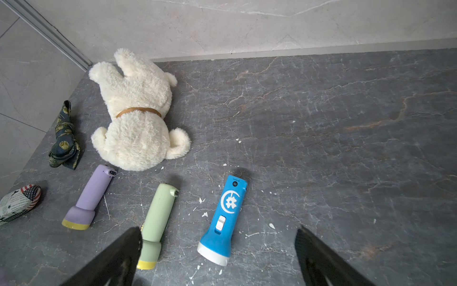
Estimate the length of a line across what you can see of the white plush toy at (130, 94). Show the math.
True size: about 23.7 cm
Opposite edges: (120, 48), (147, 168)
Apparent size = sqrt((147 - 120)^2 + (168 - 48)^2) = 123 px
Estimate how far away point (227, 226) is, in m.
0.23
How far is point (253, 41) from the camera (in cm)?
39.3
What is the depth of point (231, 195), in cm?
24.9
